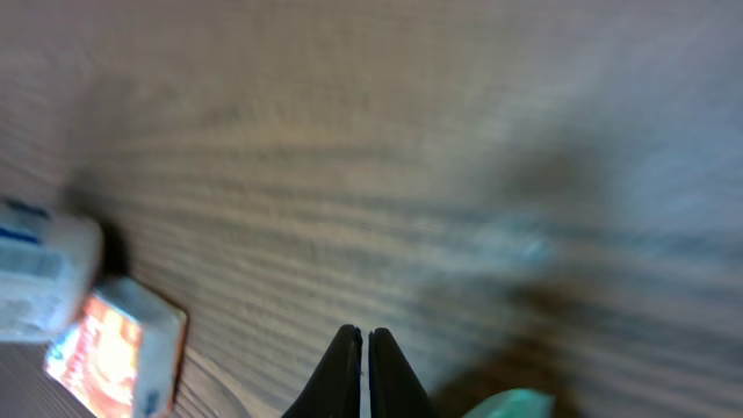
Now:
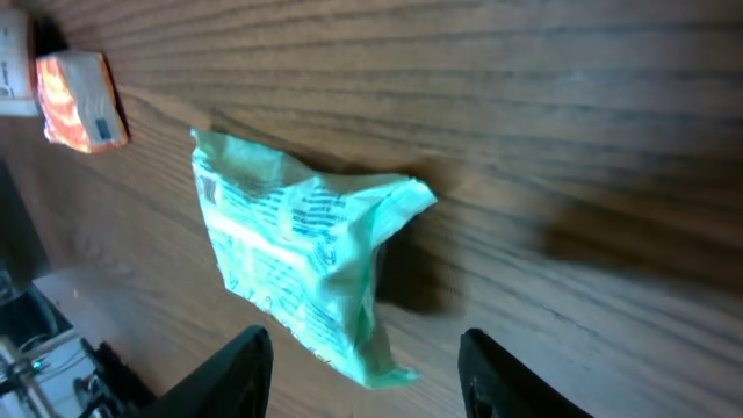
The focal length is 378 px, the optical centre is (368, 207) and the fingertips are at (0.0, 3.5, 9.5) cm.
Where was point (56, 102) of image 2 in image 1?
[109, 369]
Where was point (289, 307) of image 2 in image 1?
out of view
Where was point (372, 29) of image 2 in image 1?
out of view
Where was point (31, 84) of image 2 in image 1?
[72, 319]
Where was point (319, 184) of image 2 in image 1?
out of view
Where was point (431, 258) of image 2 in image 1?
out of view
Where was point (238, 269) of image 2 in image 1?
out of view
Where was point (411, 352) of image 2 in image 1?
out of view
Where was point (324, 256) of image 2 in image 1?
out of view
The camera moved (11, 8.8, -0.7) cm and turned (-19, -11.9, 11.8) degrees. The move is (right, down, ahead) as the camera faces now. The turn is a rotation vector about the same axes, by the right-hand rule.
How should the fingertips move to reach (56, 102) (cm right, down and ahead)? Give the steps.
Same point in image 1: (109, 369)
Lens distortion: small
With the camera's turn undone = (109, 369) rotated by (19, 11.9, -11.8) degrees = (247, 259)
Disparity in x = 247 − 56 = 191 px
Pixels from centre = 247 − 368 = -121 px
Depth = (focal length × move right − pixels from centre × move ahead) / disparity = (378 × 11 − (-121) × (-0.7)) / 191 = (4158 − 84.7) / 191 = 4073.3 / 191 = 21.3 cm
Right of the camera ≈ -17.8 cm
Down from the camera ≈ -6.0 cm
Offset = (right, down, depth) − fingertips = (-17.8, -6.0, 21.3) − (0.0, 3.5, 9.5) = (-17.8, -9.5, 11.8) cm
Is that point where the fingertips would close? no
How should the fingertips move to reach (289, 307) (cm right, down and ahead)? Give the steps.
Same point in image 1: out of view, so can't triangulate
Depth ≈ 13.7 cm
Right of the camera = (x − centre x) × depth / focal length = (289 − 368) × 13.7 / 378 = -2.9 cm
Down from the camera = (y − centre y) × depth / focal length = (307 − 207) × 13.7 / 378 = 3.6 cm
Offset = (right, down, depth) − fingertips = (-2.9, 3.6, 13.7) − (0.0, 3.5, 9.5) = (-2.9, 0.1, 4.2) cm
Is that point where the fingertips would close? no
